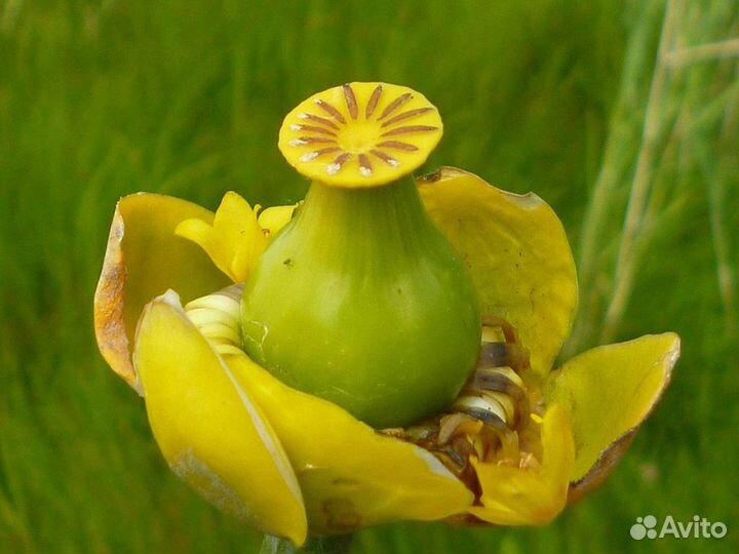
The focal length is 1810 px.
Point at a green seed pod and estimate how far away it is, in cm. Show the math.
Position in the image: (364, 295)
Edge pixels: (346, 86), (383, 425)
Size in the image = √((383 − 346)² + (425 − 86)²) = 341 px
Real size ≈ 2.5 cm
Distance = focal length × real size ÷ size in the image = 1810 × 2.5 ÷ 341 = 13.3 cm
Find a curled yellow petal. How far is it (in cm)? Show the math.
Position in the image: (214, 425)
Edge pixels: (144, 312), (298, 544)
Size in the image = √((298 − 144)² + (544 − 312)²) = 278 px
Real size ≈ 2.0 cm
Distance = focal length × real size ÷ size in the image = 1810 × 2.0 ÷ 278 = 13.0 cm
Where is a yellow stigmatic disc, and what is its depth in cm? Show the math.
Position in the image: (359, 133)
Edge pixels: (279, 144), (441, 125)
Size in the image = √((441 − 279)² + (144 − 125)²) = 163 px
Real size ≈ 1.2 cm
Distance = focal length × real size ÷ size in the image = 1810 × 1.2 ÷ 163 = 13.3 cm
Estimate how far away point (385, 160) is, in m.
0.132
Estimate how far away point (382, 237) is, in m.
0.134
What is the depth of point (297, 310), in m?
0.134
